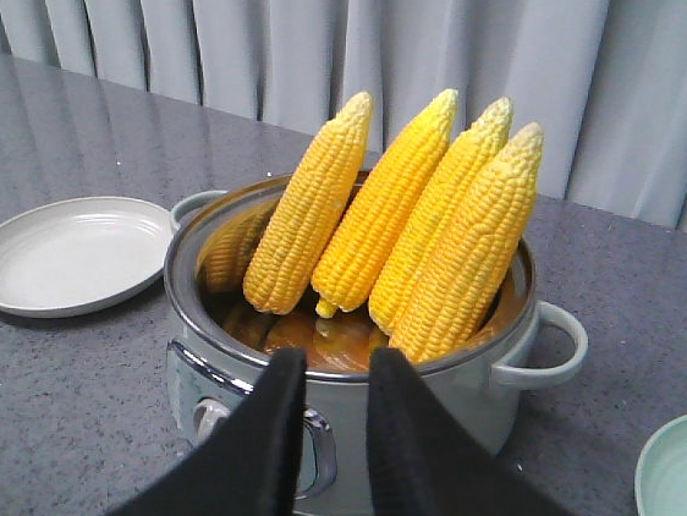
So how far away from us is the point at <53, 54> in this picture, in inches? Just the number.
44.6

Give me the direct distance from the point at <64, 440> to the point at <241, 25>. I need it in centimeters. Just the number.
65.2

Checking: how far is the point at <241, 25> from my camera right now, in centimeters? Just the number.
88.5

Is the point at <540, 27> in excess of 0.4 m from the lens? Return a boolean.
true

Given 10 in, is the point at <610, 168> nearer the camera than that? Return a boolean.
false

